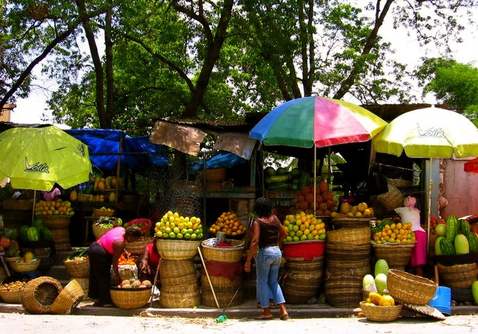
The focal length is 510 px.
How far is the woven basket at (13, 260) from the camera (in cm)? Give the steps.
Edges: (5, 259), (20, 258)
Actual span ≈ 28.2 cm
Span in pixels = √((20 − 5)² + (259 − 258)²) = 15 px
Distance from the camera = focal length × actual span / span in pixels = 510 × 28.2 / 15 = 958.8 cm
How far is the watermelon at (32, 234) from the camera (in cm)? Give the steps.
Edges: (33, 226), (33, 241)
Actual span ≈ 29.4 cm
Span in pixels = 241 − 226 = 15 px
Distance from the camera = focal length × actual span / span in pixels = 510 × 29.4 / 15 = 999.6 cm
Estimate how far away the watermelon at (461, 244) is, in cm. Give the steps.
Edges: (461, 233), (461, 254)
Actual span ≈ 33.1 cm
Span in pixels = 254 − 233 = 21 px
Distance from the camera = focal length × actual span / span in pixels = 510 × 33.1 / 21 = 803.9 cm
